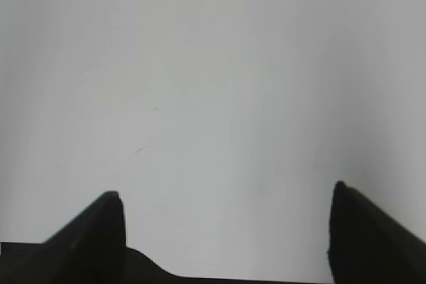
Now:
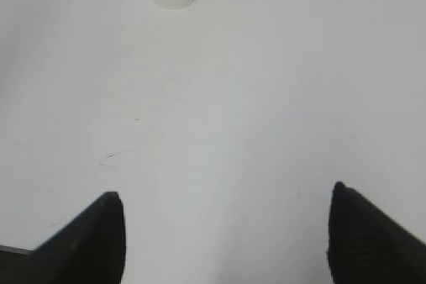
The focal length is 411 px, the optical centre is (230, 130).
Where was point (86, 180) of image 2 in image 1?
[119, 176]
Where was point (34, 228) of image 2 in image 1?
hidden
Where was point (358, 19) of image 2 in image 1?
out of view
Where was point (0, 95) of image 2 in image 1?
[21, 101]
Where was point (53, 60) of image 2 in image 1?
[59, 55]
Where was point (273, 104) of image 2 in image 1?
[279, 75]
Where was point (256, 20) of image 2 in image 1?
out of view
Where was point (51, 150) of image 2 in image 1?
[82, 152]
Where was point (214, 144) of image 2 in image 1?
[228, 126]
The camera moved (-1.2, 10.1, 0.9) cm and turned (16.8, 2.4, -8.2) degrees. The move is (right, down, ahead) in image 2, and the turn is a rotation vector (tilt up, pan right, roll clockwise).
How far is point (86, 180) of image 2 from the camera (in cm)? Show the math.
In image 1: (119, 176)
Lens distortion: small
Without the rotation = (119, 176) rotated by (-16.8, -2.4, 8.2) degrees = (76, 287)
Disparity in y = 287 - 180 = 107 px
Pixels from centre = 287 - 130 = 157 px
Depth = (focal length × move down - pixels from centre × move ahead) / disparity = (411 × 10.1 - 157 × 0.9) / 107 = (4151.1 - 141.3) / 107 = 4009.8 / 107 = 37.5 cm
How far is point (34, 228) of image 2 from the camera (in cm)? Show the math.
In image 1: hidden, so can't triangulate
Estimated depth ≈ 34.8 cm
